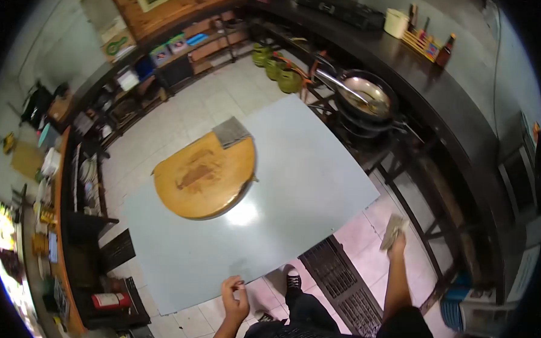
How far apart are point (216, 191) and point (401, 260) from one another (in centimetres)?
64.8

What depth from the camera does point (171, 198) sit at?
0.635m

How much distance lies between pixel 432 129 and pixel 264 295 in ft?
4.954

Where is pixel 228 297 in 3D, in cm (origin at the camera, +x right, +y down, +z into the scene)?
(-10.8, 33.5, 39.2)

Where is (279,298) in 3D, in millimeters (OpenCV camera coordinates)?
(70, 887, 1046)

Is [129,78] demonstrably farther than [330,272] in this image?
Yes

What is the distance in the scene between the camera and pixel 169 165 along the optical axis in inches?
26.71

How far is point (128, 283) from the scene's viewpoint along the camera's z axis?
3.406ft

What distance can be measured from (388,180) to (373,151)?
584 mm

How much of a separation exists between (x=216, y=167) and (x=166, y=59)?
1.701 meters

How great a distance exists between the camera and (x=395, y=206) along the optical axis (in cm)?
114.7

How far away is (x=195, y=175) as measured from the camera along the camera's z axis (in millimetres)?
650

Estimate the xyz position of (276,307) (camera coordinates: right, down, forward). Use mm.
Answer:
(50, 945, 1007)

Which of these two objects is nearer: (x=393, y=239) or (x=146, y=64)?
(x=393, y=239)

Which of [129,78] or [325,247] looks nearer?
[325,247]

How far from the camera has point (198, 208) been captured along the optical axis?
614 mm

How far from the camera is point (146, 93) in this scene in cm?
163.7

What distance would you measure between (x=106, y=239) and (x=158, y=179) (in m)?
1.385

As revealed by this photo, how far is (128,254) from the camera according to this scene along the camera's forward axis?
1140mm

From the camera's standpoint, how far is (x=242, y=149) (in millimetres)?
676

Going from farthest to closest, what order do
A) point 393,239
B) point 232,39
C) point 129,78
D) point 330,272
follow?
point 232,39, point 129,78, point 330,272, point 393,239

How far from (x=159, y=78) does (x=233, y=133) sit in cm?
168.9

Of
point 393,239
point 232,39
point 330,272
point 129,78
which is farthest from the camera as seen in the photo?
point 232,39
